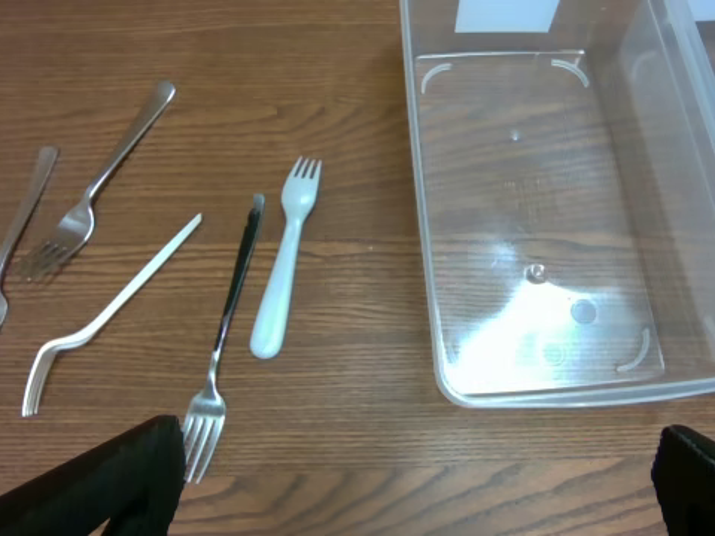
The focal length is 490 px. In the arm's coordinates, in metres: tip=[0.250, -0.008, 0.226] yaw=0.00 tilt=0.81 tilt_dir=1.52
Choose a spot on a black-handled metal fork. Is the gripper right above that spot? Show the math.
Black-handled metal fork: pixel (206, 408)
Going straight down, the gripper lands at: (399, 444)
Gap right in the image ≈ -0.127 m
Gap up in the image ≈ 0.020 m
Image right, in the arm's axes = (cos(yaw), sin(yaw)) = (cos(0.00), sin(0.00)) = (1.000, 0.000)
Image up, in the arm's axes = (-sin(yaw), cos(yaw)) = (0.000, 1.000)
Move = gap right × image right + gap up × image up = -0.127 × (1.000, 0.000) + 0.020 × (0.000, 1.000) = (-0.127, 0.020) m
Goal = tip + move = (0.250, -0.008) + (-0.127, 0.020) = (0.123, 0.012) m
Length of the move = √((-0.127)² + 0.020²) = 0.129 m
Lined up (within 0.02 m)? 0.129 ≥ 0.02, so no
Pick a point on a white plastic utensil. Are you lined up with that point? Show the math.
White plastic utensil: pixel (298, 195)
Going straight down, the gripper lands at: (399, 444)
Gap right in the image ≈ -0.080 m
Gap up in the image ≈ 0.174 m
Image right, in the arm's axes = (cos(yaw), sin(yaw)) = (cos(0.00), sin(0.00)) = (1.000, 0.000)
Image up, in the arm's axes = (-sin(yaw), cos(yaw)) = (0.000, 1.000)
Move = gap right × image right + gap up × image up = -0.080 × (1.000, 0.000) + 0.174 × (0.000, 1.000) = (-0.080, 0.174) m
Goal = tip + move = (0.250, -0.008) + (-0.080, 0.174) = (0.170, 0.166) m
Length of the move = √((-0.080)² + 0.174²) = 0.192 m
Lined up (within 0.02 m)? 0.192 ≥ 0.02, so no
